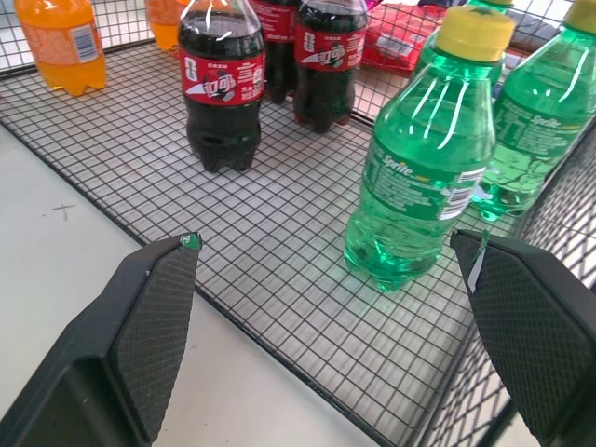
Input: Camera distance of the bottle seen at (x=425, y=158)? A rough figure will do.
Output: 172 millimeters
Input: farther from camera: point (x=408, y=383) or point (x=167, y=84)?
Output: point (x=167, y=84)
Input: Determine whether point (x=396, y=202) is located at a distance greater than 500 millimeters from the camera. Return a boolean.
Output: false
